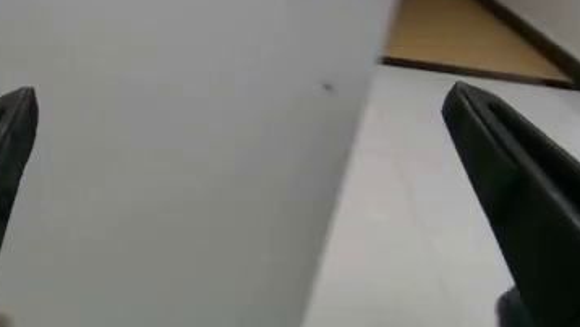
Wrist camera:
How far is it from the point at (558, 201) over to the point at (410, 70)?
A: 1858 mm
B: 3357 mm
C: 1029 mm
A: 1858 mm
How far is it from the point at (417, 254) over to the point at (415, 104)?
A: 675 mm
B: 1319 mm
A: 675 mm
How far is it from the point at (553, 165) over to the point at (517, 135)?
11 mm
